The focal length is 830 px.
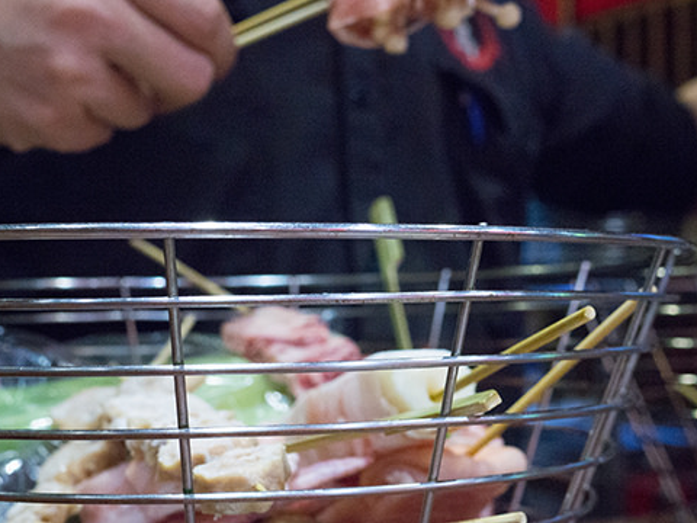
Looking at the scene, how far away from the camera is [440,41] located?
96cm

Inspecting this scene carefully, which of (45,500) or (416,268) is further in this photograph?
(416,268)

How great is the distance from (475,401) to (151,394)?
15 centimetres

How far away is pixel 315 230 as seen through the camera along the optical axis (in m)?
0.24

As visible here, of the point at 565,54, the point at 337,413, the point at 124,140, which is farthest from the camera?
the point at 565,54

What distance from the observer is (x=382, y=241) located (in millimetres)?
496

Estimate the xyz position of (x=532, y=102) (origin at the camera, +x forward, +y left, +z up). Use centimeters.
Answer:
(113, -25, 21)

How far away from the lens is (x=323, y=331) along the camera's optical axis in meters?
0.43

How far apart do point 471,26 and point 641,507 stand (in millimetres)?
598

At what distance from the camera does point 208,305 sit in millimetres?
254

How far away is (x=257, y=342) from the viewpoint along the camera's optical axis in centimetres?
41

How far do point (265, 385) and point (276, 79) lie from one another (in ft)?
1.62

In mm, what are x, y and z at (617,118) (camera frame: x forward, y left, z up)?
(1182, -382, 202)

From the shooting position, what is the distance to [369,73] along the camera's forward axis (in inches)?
34.7

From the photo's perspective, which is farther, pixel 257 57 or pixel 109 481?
pixel 257 57

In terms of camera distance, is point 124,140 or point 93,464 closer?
point 93,464

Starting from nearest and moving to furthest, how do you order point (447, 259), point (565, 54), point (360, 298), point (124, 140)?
point (360, 298)
point (124, 140)
point (447, 259)
point (565, 54)

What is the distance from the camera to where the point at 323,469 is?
339 mm

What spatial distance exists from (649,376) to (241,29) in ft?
3.62

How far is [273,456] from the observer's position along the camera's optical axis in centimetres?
28

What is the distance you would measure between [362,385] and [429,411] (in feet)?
0.11

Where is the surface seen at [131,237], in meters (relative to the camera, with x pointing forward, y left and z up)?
(0.24, 0.06, 0.01)

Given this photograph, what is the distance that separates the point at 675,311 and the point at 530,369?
1.77ft
